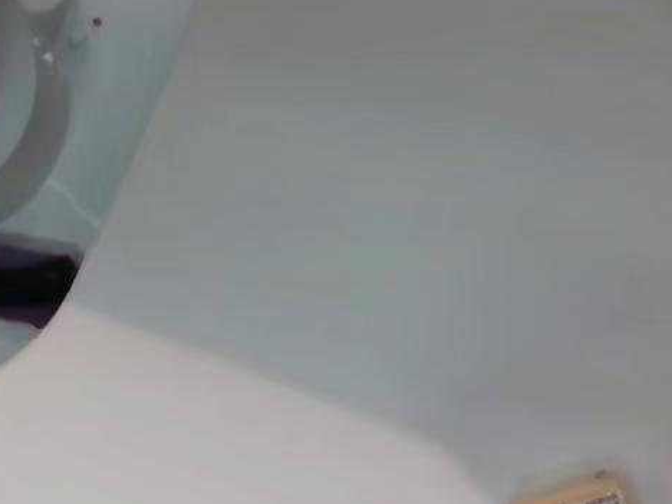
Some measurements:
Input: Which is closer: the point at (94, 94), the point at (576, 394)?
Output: The point at (576, 394)
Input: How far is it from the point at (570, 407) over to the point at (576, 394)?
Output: Approximately 0.004 m
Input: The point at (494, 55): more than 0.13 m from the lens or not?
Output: Yes
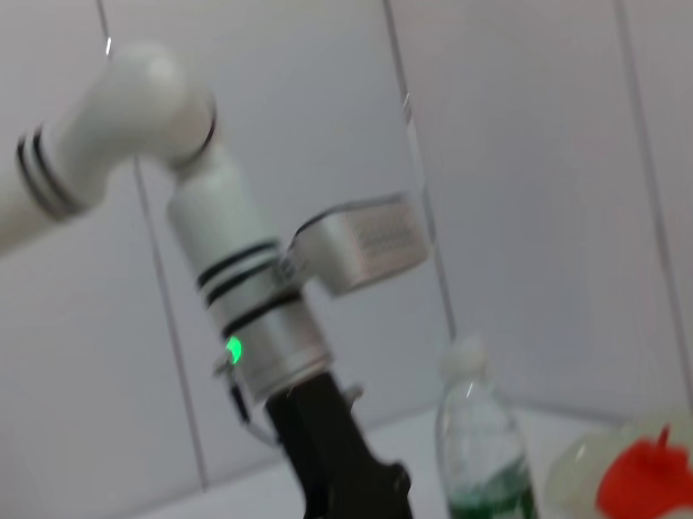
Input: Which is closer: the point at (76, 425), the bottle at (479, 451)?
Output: The bottle at (479, 451)
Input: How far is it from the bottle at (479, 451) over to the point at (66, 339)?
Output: Approximately 0.590 m
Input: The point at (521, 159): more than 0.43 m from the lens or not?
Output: Yes
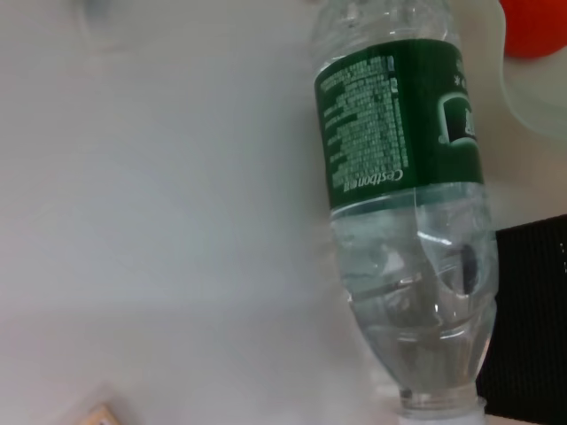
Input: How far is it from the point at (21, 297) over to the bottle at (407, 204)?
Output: Approximately 0.136 m
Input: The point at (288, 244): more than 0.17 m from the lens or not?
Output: Yes
